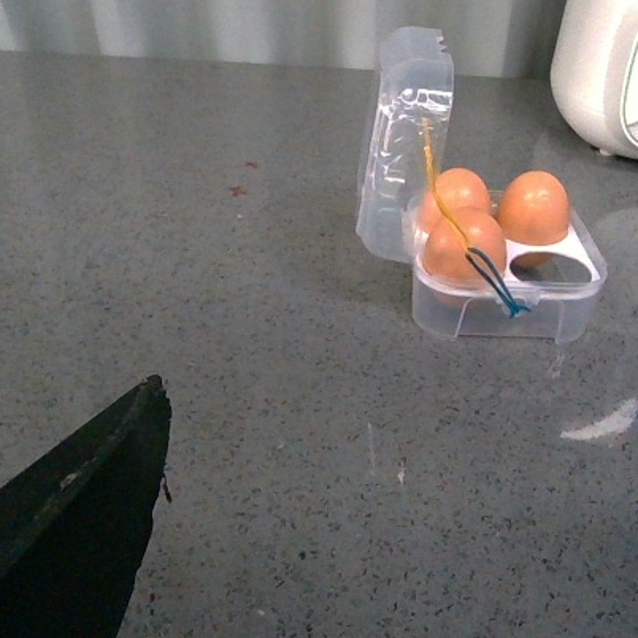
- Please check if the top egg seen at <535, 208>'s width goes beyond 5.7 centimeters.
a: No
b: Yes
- a
